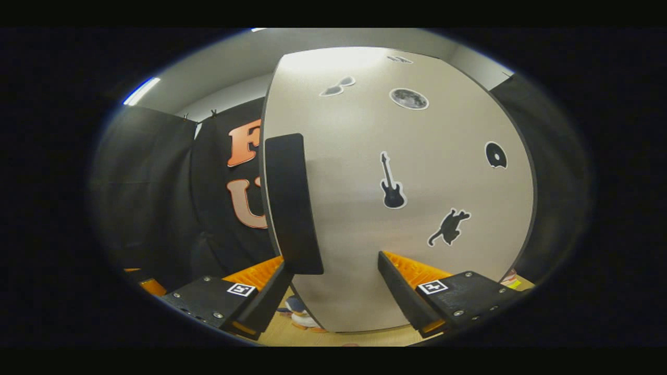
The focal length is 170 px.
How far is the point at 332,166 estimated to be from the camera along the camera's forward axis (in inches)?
6.52

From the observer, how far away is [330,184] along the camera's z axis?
16.4 centimetres

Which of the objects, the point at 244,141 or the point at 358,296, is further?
the point at 244,141

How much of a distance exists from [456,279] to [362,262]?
10.4cm

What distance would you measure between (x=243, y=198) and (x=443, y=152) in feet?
2.58

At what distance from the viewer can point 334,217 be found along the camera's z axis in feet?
0.53

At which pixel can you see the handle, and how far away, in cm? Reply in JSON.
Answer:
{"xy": [292, 203], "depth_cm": 12.1}

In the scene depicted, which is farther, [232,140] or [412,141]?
[232,140]

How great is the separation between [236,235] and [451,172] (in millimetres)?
930

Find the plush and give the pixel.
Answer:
(299, 312)

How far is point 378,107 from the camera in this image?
0.560ft

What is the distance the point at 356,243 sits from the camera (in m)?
0.16

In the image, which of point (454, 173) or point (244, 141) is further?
point (244, 141)

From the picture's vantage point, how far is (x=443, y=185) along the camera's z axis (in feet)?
0.52

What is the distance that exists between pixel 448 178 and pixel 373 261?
13.5 centimetres

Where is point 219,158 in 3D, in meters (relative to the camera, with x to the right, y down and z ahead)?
(-0.630, -0.209, 0.736)

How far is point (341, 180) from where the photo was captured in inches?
6.46

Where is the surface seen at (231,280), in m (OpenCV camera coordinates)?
(-0.071, 0.070, 0.083)

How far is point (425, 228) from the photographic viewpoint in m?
0.16

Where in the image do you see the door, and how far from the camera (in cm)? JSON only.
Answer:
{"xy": [417, 219], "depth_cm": 15.7}
